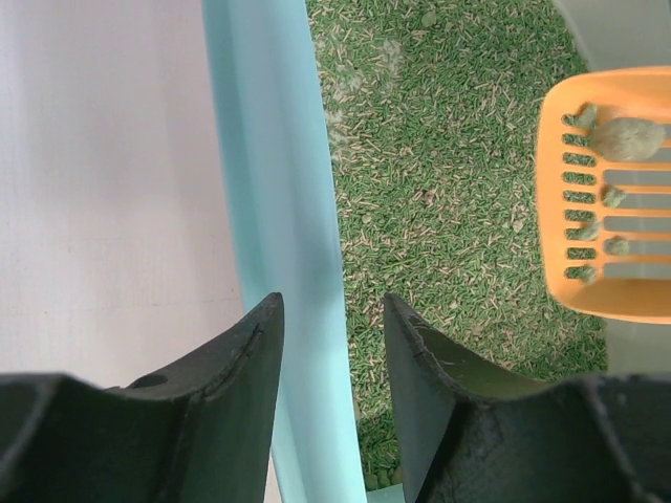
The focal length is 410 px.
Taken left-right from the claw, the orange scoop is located 10.4 cm right.
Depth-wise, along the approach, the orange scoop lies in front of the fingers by 5.9 cm.
